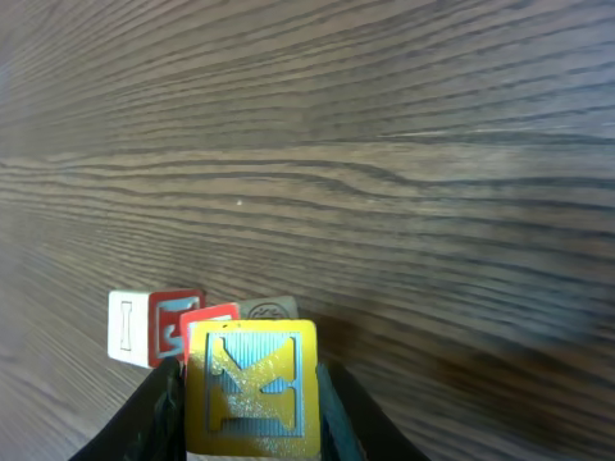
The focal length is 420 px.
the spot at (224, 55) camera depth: 18.2 cm
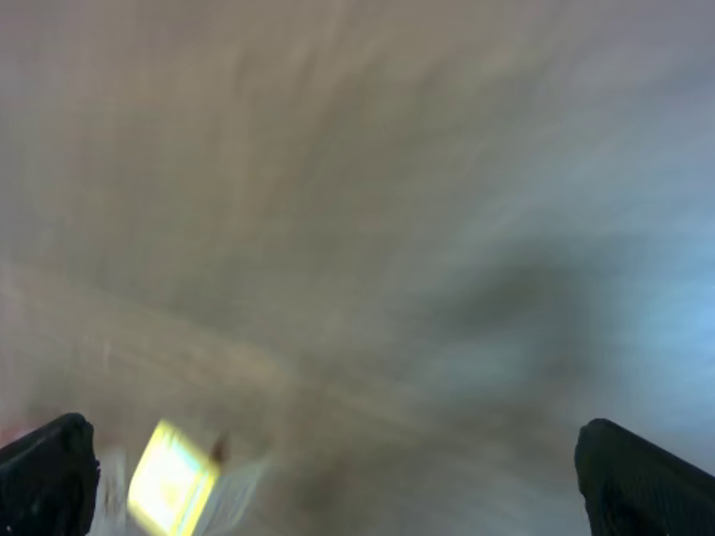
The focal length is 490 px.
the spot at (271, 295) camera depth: 20.0 cm
